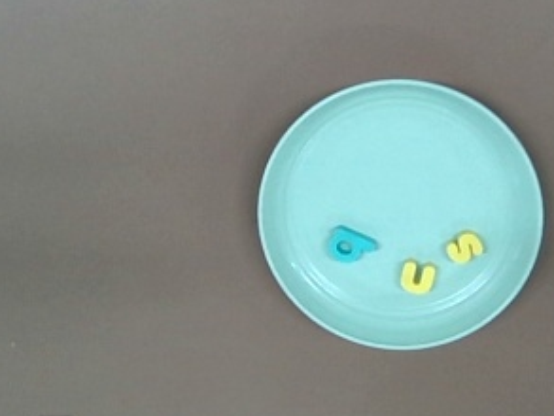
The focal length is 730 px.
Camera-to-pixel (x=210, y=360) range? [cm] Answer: approx. 59.7 cm
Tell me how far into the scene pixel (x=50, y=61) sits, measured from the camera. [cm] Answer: approx. 54.6 cm
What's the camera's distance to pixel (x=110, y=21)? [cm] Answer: approx. 52.8 cm
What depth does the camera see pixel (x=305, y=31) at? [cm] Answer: approx. 50.3 cm
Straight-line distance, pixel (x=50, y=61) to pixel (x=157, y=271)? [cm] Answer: approx. 17.6 cm
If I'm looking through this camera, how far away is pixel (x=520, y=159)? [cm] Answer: approx. 48.2 cm
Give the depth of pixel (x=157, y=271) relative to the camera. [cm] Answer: approx. 58.2 cm
